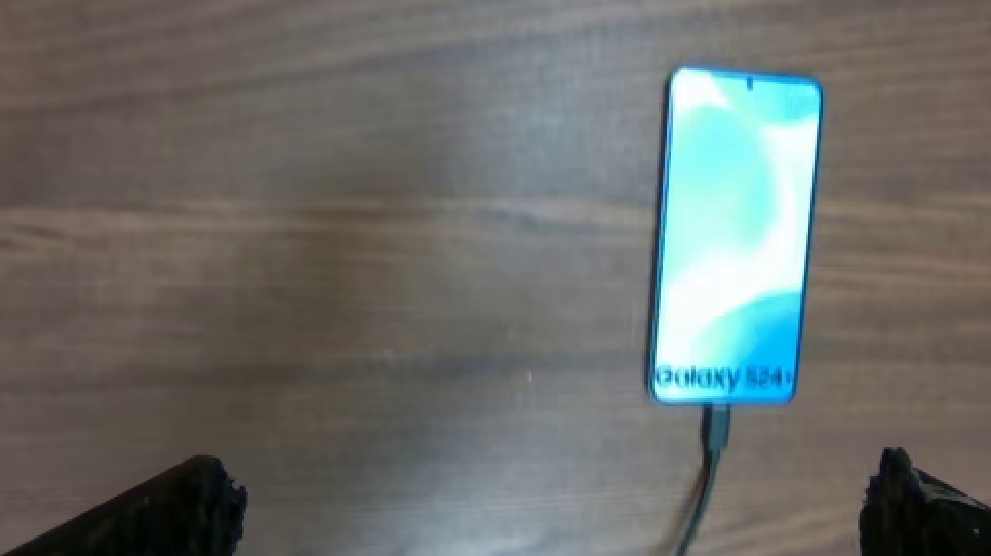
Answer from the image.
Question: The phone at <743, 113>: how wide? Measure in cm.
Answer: 7.4 cm

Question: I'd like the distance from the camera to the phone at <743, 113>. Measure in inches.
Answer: 12.2 in

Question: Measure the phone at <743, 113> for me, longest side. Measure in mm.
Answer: 158 mm

